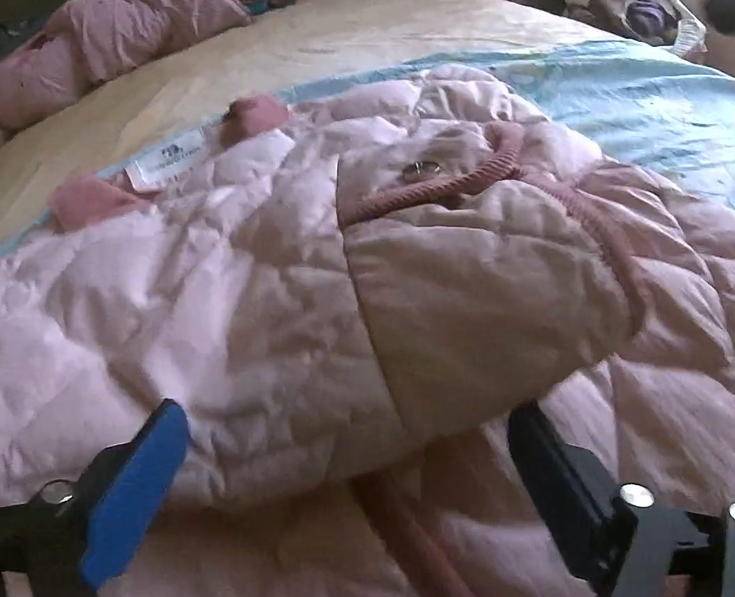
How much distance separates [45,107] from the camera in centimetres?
84.9

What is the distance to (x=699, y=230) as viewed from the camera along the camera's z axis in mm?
193

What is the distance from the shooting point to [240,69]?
62.5 centimetres

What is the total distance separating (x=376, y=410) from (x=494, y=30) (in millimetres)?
712

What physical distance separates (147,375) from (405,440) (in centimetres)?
8.0

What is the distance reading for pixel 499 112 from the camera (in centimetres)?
27.4

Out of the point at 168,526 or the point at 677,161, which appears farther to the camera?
the point at 677,161

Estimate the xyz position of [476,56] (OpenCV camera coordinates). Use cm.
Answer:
(14.3, -30.6, 47.5)

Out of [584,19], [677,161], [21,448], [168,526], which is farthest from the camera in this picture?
[584,19]

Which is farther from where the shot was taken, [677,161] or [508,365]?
[677,161]

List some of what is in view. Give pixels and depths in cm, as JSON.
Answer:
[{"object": "beige cover", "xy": [345, 43], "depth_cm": 63.6}, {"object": "pink quilted jacket", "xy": [219, 300], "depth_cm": 13.9}]

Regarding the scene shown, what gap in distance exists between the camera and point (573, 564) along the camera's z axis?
6.5 cm

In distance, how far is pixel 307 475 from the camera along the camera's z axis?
0.374ft

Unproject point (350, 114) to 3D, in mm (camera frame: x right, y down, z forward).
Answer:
(-11, -129, 282)

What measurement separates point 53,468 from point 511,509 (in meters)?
0.145

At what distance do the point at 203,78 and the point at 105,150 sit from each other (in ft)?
0.775

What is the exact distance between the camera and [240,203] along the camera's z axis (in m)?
0.170

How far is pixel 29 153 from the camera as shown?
0.665m
